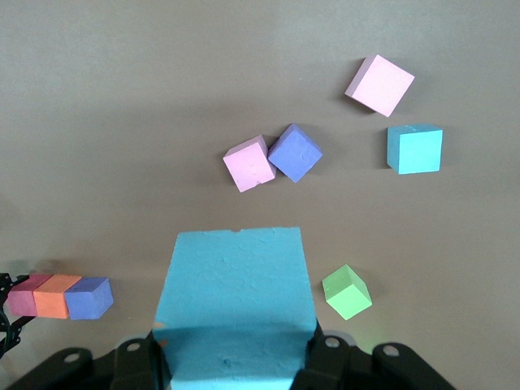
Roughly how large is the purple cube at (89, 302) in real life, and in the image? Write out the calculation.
Real span ≈ 8.1 cm
Opposite edges: (88, 278), (90, 318)
Span in pixels = √((90 − 88)² + (318 − 278)²) = 40 px
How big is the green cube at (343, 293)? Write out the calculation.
Real span ≈ 7.8 cm
Opposite edges: (329, 304), (363, 281)
Span in pixels = √((363 − 329)² + (304 − 281)²) = 41 px
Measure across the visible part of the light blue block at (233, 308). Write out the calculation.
Real span ≈ 5.9 cm
Opposite edges: (158, 308), (314, 308)
Span in pixels = 314 − 158 = 156 px
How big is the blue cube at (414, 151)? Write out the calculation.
Real span ≈ 7.4 cm
Opposite edges: (414, 124), (414, 172)
Span in pixels = 172 − 124 = 48 px
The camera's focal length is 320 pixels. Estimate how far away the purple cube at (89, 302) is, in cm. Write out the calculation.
Distance from the camera = focal length × real span ÷ span in pixels = 320 × 8.1 ÷ 40 = 64.8 cm
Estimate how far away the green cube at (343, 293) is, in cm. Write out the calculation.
Distance from the camera = focal length × real span ÷ span in pixels = 320 × 7.8 ÷ 41 = 60.9 cm
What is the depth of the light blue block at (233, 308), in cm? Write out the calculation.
Distance from the camera = focal length × real span ÷ span in pixels = 320 × 5.9 ÷ 156 = 12.1 cm
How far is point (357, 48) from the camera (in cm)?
45.7
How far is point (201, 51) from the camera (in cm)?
47.4
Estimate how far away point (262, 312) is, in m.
0.115
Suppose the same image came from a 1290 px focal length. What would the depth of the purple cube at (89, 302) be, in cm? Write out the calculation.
Distance from the camera = focal length × real span ÷ span in pixels = 1290 × 8.1 ÷ 40 = 261.2 cm
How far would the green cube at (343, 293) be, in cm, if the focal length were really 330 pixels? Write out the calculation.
Distance from the camera = focal length × real span ÷ span in pixels = 330 × 7.8 ÷ 41 = 62.8 cm
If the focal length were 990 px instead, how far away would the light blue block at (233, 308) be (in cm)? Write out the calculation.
Distance from the camera = focal length × real span ÷ span in pixels = 990 × 5.9 ÷ 156 = 37.4 cm
